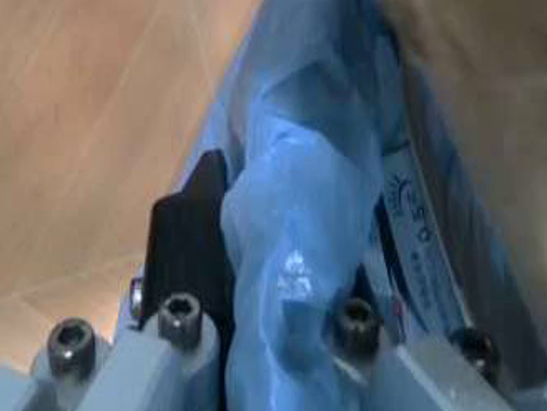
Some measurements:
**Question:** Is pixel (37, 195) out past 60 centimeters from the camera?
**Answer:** yes

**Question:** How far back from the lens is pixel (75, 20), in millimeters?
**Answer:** 856

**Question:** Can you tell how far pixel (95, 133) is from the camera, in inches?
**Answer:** 32.7

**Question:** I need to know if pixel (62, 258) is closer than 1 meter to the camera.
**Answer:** yes

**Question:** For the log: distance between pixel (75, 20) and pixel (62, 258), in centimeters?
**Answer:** 30.8

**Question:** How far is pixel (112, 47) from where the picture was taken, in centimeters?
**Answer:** 87.6

